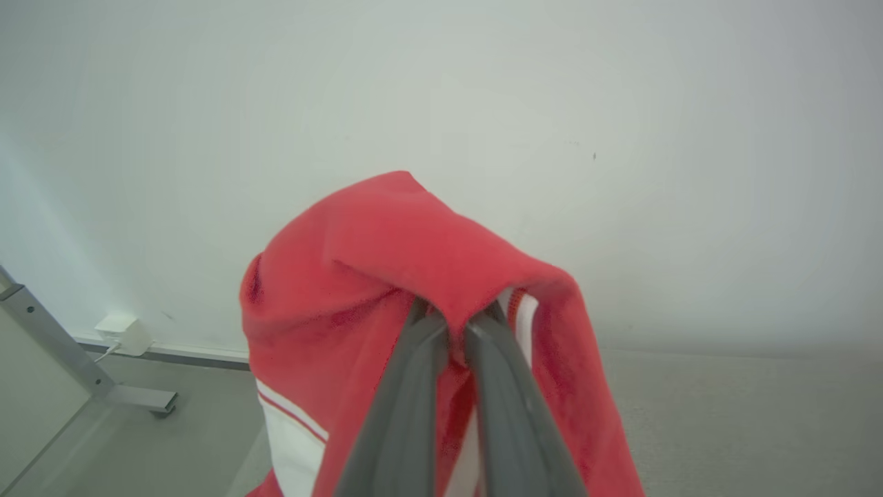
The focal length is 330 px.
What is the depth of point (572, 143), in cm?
44.7
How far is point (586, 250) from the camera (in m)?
0.555
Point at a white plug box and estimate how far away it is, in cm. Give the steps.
Pixel: (124, 330)
Edge pixels: (108, 315), (140, 354)
Apparent size = sqrt((140 - 108)^2 + (354 - 315)^2) = 50 px
Physical size: about 10.4 cm
Distance = focal length * physical size / apparent size = 330 * 10.4 / 50 = 68.6 cm
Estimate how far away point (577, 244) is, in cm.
55.0
